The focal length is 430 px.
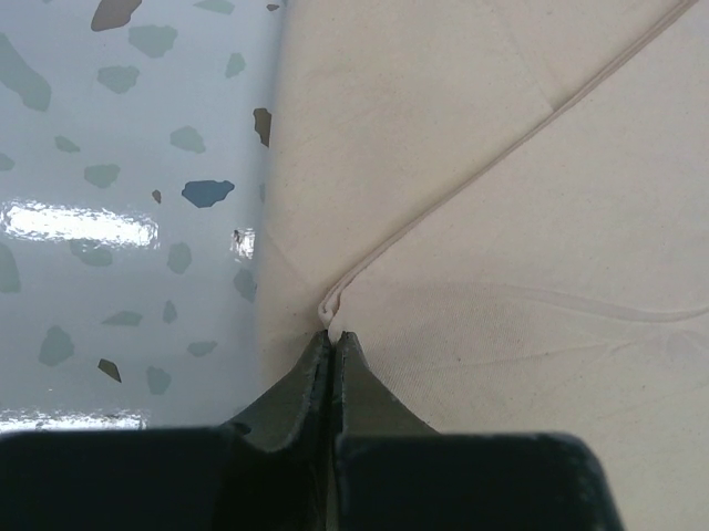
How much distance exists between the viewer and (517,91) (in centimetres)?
20.1

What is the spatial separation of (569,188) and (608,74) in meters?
0.064

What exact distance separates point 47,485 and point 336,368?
0.083 m

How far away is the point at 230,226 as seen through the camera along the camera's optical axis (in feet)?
0.572

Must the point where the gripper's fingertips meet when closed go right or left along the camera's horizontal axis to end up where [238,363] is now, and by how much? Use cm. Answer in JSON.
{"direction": "left", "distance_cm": 4.1}

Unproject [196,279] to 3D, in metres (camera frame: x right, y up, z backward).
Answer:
(-0.065, -0.004, -0.170)

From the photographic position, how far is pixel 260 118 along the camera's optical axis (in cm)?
18.0

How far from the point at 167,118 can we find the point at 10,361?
0.343 ft

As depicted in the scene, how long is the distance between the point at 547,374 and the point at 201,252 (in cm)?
16.1

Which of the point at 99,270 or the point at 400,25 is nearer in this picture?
the point at 99,270

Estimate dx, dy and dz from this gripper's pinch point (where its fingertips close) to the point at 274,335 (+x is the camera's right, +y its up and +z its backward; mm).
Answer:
(-28, -3, -29)

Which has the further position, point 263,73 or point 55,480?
point 263,73

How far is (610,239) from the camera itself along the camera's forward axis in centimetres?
20.6

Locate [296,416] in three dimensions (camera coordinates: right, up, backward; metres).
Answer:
(-0.012, -0.027, -0.080)

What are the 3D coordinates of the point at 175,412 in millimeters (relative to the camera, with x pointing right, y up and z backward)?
(-72, -55, -166)

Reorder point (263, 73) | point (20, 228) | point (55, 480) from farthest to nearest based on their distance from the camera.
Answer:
point (263, 73), point (20, 228), point (55, 480)

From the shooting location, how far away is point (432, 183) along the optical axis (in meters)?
0.192

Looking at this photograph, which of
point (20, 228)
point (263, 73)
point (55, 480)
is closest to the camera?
point (55, 480)

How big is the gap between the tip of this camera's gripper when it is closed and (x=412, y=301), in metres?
0.048

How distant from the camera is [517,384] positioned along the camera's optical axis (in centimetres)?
19.3

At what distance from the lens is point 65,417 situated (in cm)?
15.4

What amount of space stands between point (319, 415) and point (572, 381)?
0.519 ft

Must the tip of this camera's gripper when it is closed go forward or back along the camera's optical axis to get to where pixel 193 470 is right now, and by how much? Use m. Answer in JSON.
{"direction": "back", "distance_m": 0.117}

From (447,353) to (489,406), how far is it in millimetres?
31

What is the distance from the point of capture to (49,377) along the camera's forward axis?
153mm

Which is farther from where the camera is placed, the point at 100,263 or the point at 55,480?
the point at 100,263

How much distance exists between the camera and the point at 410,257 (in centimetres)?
18.5
